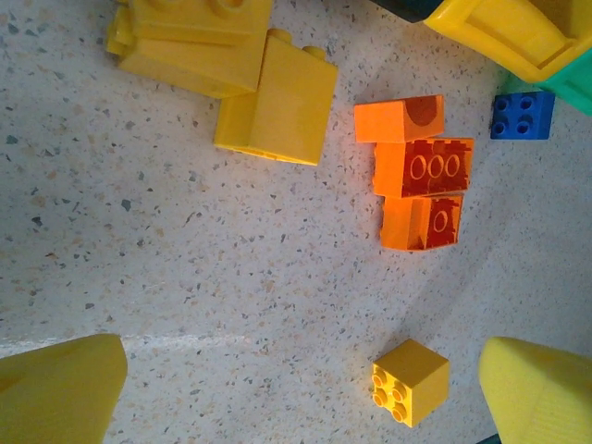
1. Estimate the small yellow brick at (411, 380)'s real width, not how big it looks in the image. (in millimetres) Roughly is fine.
51 mm.
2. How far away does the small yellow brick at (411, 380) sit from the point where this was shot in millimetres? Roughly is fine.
222 mm.
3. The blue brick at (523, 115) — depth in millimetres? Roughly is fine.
246 mm.
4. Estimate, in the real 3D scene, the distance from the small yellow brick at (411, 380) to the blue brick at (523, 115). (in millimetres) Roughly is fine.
193 mm.
